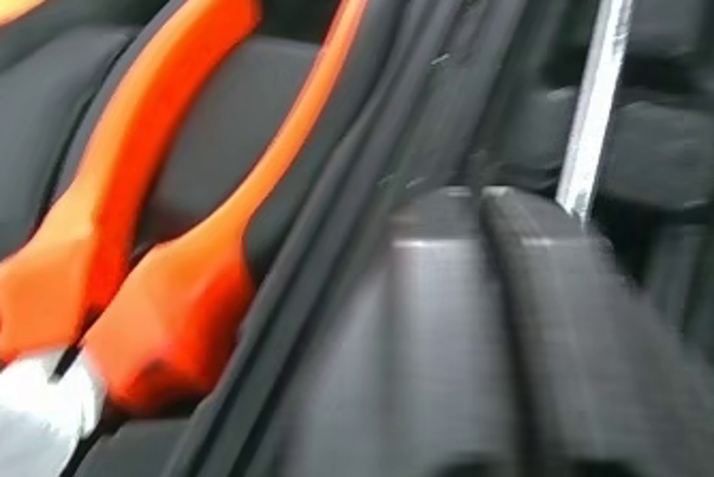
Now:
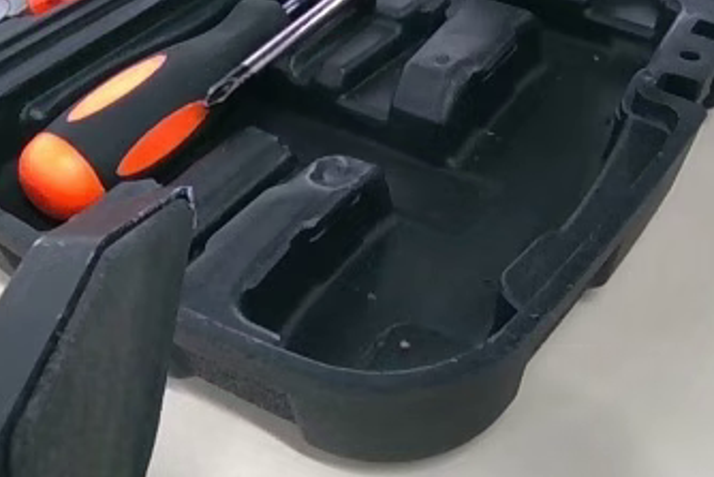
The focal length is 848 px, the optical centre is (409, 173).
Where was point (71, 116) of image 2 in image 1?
out of view
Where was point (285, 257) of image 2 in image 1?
out of view
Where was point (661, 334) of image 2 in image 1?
out of view
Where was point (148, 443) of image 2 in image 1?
on the gripper
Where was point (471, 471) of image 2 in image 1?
out of view
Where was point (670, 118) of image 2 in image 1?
out of view
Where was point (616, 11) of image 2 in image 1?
out of view
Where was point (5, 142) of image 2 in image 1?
out of view
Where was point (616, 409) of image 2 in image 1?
out of view
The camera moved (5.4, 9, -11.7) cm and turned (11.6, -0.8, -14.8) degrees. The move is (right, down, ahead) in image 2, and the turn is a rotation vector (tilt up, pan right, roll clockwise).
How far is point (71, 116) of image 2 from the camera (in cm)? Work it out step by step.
Match in image 1: out of view, so can't triangulate
Estimated depth ≈ 19.0 cm
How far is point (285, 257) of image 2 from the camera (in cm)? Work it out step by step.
Match in image 1: out of view, so can't triangulate
Estimated depth ≈ 16.1 cm
